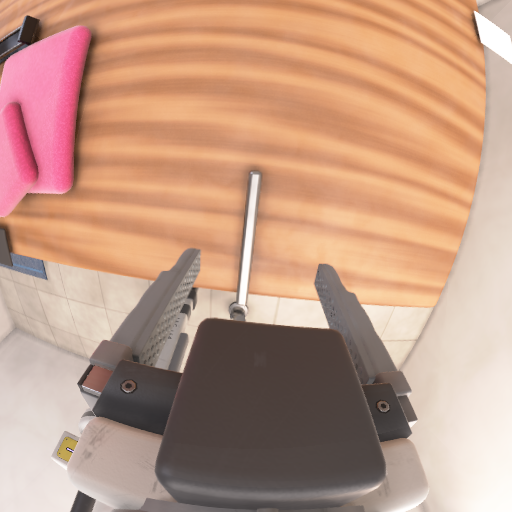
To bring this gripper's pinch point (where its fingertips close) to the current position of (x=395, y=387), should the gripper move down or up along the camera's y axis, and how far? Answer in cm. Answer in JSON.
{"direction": "down", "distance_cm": 3.8}

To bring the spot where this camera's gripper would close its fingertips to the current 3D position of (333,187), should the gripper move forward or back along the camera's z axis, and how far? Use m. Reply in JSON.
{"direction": "forward", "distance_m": 0.075}

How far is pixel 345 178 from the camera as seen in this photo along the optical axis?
0.784ft

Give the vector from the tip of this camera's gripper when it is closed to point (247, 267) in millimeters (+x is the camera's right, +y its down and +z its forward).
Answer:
(-11, 5, 103)

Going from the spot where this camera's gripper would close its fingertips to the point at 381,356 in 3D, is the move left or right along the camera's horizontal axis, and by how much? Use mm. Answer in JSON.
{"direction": "right", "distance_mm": 48}

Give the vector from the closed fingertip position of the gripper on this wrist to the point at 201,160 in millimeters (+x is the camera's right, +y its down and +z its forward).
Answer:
(-58, -106, 68)

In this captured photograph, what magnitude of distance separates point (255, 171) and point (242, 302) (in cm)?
15.1

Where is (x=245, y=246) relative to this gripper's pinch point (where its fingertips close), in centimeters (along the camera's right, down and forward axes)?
(-1.3, -1.8, 9.3)

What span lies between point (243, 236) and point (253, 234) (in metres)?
0.01

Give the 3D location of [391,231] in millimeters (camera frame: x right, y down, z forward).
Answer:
(160, -29, 260)

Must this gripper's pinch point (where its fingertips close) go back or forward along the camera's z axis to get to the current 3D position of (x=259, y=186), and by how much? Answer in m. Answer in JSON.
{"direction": "forward", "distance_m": 0.069}

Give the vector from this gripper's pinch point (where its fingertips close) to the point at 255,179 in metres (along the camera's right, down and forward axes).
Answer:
(-0.003, -0.083, 0.065)

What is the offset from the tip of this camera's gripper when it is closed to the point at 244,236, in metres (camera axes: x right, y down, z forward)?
(-0.014, -0.028, 0.089)

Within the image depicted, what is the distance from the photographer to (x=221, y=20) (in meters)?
0.17

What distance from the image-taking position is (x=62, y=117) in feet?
0.60

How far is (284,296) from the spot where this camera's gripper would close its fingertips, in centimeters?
14.1

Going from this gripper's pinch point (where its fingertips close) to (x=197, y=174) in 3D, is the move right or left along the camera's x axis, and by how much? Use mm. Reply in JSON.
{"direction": "left", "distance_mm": 63}

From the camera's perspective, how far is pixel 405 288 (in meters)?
0.29

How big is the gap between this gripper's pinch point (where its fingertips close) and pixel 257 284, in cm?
12.5
